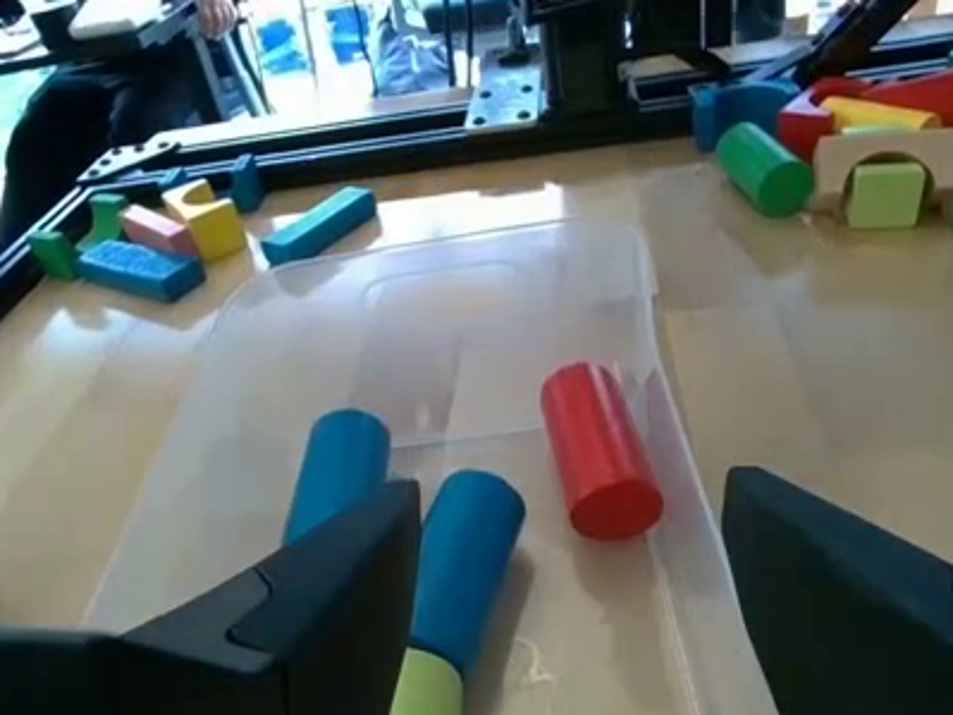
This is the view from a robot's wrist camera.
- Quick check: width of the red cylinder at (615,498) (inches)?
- About 1.1 inches across.
